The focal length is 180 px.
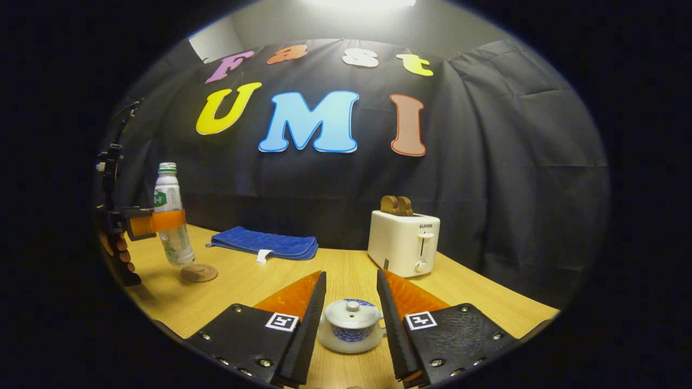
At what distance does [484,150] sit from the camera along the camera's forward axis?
497 mm

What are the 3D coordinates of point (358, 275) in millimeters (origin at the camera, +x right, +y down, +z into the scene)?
(28, 209, 375)

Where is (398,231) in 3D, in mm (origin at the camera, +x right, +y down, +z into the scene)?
(112, 80, 355)

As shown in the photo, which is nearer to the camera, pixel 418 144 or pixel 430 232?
pixel 430 232

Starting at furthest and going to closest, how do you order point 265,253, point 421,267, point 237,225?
1. point 237,225
2. point 265,253
3. point 421,267

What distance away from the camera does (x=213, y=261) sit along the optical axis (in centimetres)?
32.0

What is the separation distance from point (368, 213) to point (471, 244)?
0.416 m

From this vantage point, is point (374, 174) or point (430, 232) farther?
point (374, 174)

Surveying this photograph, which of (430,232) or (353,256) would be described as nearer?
(430,232)

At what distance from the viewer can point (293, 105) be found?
55.5cm

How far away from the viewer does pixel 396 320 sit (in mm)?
67

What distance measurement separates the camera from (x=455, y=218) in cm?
55.9

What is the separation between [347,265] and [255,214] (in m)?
0.394

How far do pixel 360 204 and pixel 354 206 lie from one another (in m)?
0.022

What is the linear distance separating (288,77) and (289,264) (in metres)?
0.857

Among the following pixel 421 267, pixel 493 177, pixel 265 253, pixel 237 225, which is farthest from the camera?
pixel 237 225

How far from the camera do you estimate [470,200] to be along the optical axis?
20.74 inches

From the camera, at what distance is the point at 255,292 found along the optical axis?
24.4 cm

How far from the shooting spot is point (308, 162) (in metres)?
0.566

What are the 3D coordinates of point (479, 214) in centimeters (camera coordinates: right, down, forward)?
(48.5, 6.3, 48.8)

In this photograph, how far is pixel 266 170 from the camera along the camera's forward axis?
55.5 centimetres

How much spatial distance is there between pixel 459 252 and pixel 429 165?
0.399 m

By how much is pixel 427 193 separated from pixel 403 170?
0.459ft
